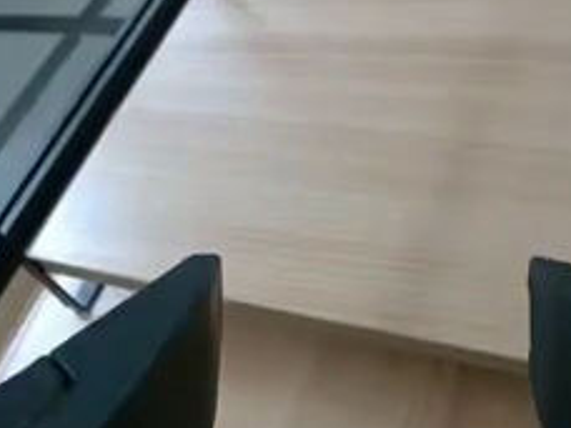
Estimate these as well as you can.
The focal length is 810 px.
Operator: Estimate the real-world distance between the shelf board at (512, 176) and the surface at (374, 331). Report lengths in millimeters.
Robot: 79mm.
Operator: For this image, determine the depth of the shelf board at (512, 176). Report lengths in millimeters.
Robot: 306mm.
Operator: Compute the depth of the surface at (196, 219) in camera coordinates. Report lengths in millimeters.
Robot: 357mm.
Operator: At what distance from the camera does the surface at (101, 414) appear, in millimeters?
Robot: 66mm.
